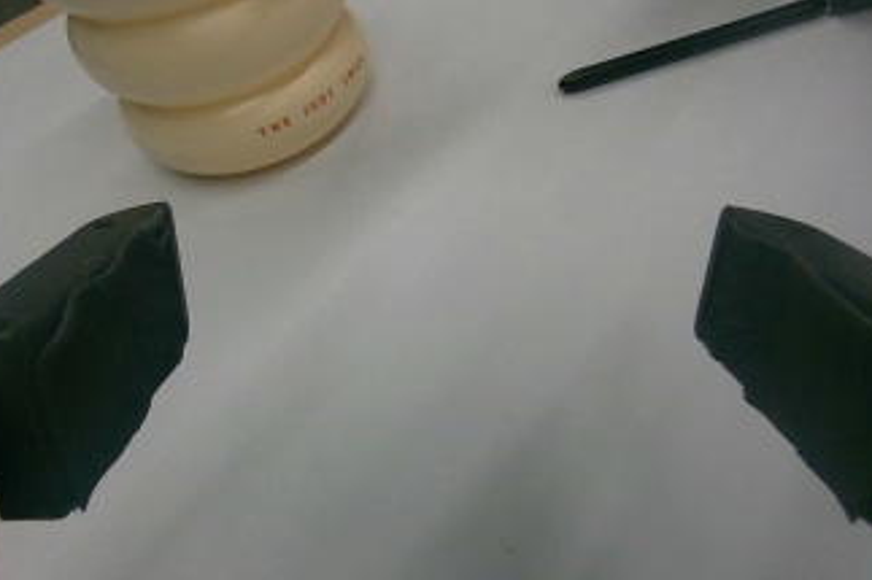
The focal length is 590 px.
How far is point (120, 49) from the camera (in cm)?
18.2
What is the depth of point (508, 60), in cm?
24.0
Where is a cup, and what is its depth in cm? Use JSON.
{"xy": [222, 55], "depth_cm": 18.3}
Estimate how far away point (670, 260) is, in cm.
16.2
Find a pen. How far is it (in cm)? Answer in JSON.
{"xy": [695, 47], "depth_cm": 21.6}
